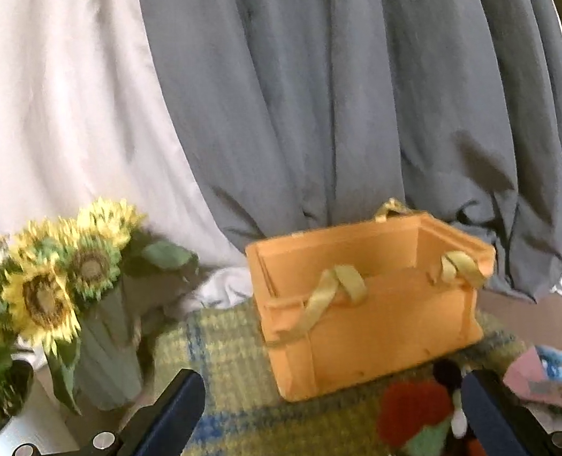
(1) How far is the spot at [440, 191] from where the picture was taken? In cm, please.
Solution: It's about 54.3 cm away.
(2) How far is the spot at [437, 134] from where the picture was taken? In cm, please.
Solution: It's about 48.0 cm away.
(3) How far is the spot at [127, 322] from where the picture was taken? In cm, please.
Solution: It's about 39.1 cm away.
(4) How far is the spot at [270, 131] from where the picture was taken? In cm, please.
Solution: It's about 46.1 cm away.
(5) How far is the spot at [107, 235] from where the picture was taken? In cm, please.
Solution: It's about 36.1 cm away.
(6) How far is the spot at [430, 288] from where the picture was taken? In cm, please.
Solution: It's about 33.8 cm away.
